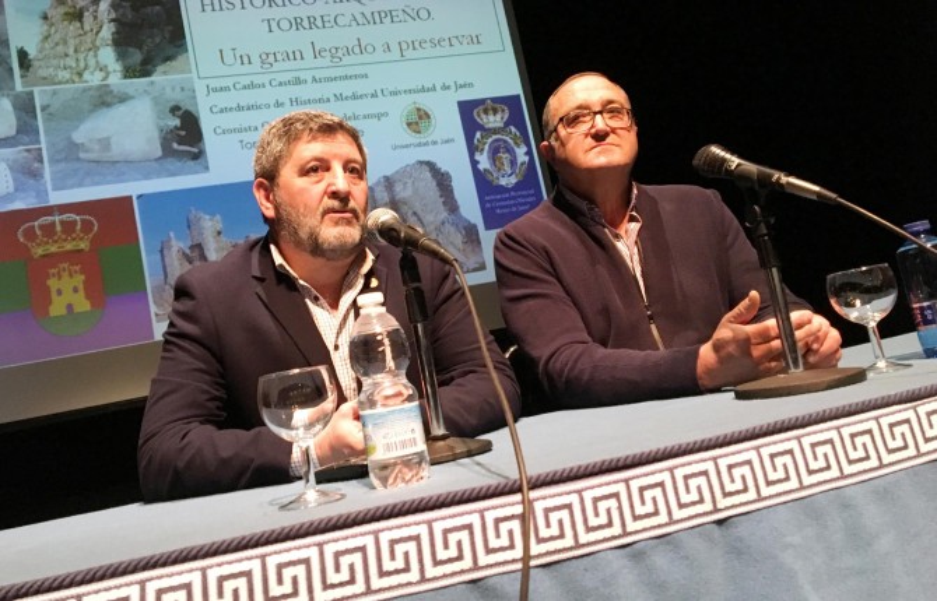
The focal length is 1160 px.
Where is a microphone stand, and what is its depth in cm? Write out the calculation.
Pixel: (783, 319)
Edges: (747, 185), (803, 392)
Size in the image = √((803 − 747)² + (392 − 185)²) = 214 px
Actual size ≈ 24.0 cm
Distance = focal length × actual size / size in the image = 1160 × 24.0 / 214 = 130.1 cm
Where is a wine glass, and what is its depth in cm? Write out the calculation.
Pixel: (299, 420)
Edges: (292, 369), (312, 506)
Size in the image = √((312 − 292)² + (506 − 369)²) = 138 px
Actual size ≈ 13.7 cm
Distance = focal length × actual size / size in the image = 1160 × 13.7 / 138 = 115.2 cm
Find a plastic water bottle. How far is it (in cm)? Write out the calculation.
Pixel: (388, 397)
Edges: (369, 292), (402, 485)
Size in the image = √((402 − 369)² + (485 − 292)²) = 196 px
Actual size ≈ 19.6 cm
Distance = focal length × actual size / size in the image = 1160 × 19.6 / 196 = 116.0 cm
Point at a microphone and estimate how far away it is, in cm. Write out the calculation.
Pixel: (755, 174)
Edges: (694, 157), (839, 200)
Size in the image = √((839 − 694)² + (200 − 157)²) = 151 px
Actual size ≈ 17.7 cm
Distance = focal length × actual size / size in the image = 1160 × 17.7 / 151 = 136.0 cm
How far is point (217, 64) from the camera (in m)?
2.286
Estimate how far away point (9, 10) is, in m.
2.154
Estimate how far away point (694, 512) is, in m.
1.004
